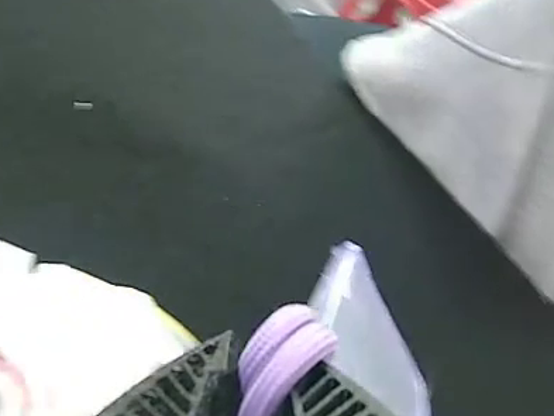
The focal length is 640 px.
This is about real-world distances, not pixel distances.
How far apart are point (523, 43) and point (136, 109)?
0.305 m

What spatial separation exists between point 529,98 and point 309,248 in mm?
208

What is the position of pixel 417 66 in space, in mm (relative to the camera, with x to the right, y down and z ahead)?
(117, -116, 535)

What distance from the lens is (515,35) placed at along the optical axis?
485 mm

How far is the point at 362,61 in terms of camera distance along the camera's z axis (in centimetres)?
57.4

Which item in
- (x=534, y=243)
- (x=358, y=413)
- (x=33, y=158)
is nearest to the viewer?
(x=358, y=413)

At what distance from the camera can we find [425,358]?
1.534ft

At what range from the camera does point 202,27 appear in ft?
2.009

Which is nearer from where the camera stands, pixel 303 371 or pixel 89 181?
pixel 303 371

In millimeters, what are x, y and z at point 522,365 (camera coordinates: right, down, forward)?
(191, 123, 491)

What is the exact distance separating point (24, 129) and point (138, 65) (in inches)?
4.74

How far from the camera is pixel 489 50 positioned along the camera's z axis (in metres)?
0.499

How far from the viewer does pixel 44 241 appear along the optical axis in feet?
1.412

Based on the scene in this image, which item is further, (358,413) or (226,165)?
(226,165)

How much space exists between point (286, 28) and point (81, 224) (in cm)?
31.6

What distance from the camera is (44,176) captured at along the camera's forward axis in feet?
1.513

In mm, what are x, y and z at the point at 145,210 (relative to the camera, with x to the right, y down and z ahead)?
(-96, 2, 470)

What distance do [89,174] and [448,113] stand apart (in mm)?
293

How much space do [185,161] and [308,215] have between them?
0.350 feet

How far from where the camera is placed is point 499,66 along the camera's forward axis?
50.0 centimetres

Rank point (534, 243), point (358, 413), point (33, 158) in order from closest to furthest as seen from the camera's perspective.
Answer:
point (358, 413)
point (33, 158)
point (534, 243)

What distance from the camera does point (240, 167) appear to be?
524 mm
